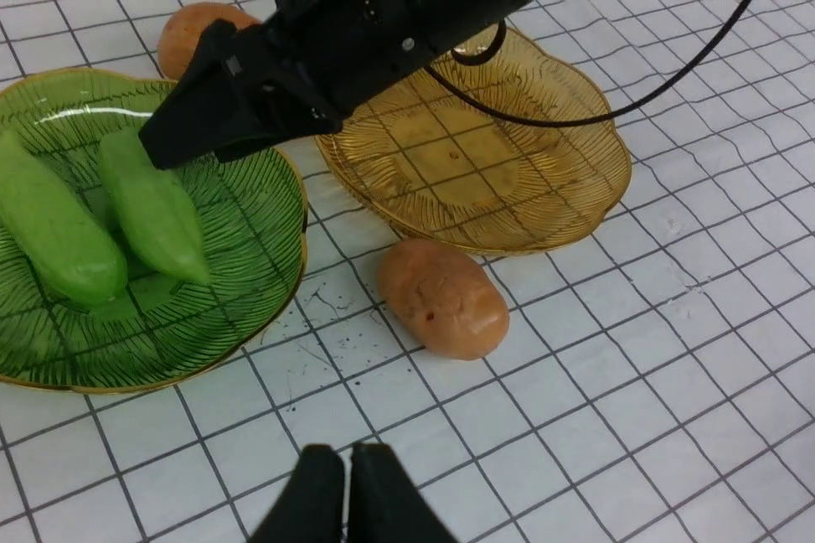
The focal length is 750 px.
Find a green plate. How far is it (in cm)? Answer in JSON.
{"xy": [12, 329], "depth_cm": 44.5}
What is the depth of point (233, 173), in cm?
53.2
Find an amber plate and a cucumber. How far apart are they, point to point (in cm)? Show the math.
Amber plate: pixel (495, 187), depth: about 59.2 cm
Cucumber: pixel (74, 254), depth: about 43.2 cm
Gap across the image: about 28.2 cm
Depth gap = 59.2 - 43.2 = 16.0 cm
Distance = sqrt(gap across the image^2 + depth gap^2) = sqrt(28.2^2 + 16.0^2) = 32.4 cm
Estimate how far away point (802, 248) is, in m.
0.616
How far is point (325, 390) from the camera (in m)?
0.465
